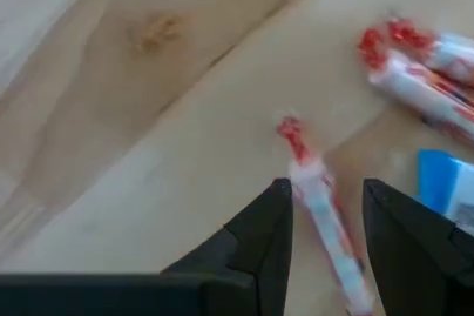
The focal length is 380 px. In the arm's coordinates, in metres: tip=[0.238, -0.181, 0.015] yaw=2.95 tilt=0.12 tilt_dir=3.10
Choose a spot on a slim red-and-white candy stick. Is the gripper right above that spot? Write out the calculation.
Slim red-and-white candy stick: pixel (312, 181)
Going straight down, the gripper lands at: (319, 171)
Offset right in the image ≈ -0.003 m
Offset up in the image ≈ -0.003 m
Image right, in the arm's axes = (cos(yaw), sin(yaw)) = (cos(2.95), sin(2.95)) = (-0.982, 0.190)
Image up, in the arm's axes = (-sin(yaw), cos(yaw)) = (-0.190, -0.982)
Move = offset right × image right + offset up × image up = -0.003 × (-0.982, 0.190) + (-0.003) × (-0.190, -0.982) = (0.004, 0.002) m
Goal = tip + move = (0.238, -0.181) + (0.004, 0.002) = (0.242, -0.179) m
Length of the move = √(0.004² + 0.002²) = 0.004 m
Lined up (within 0.02 m)? 0.004 < 0.02, so yes
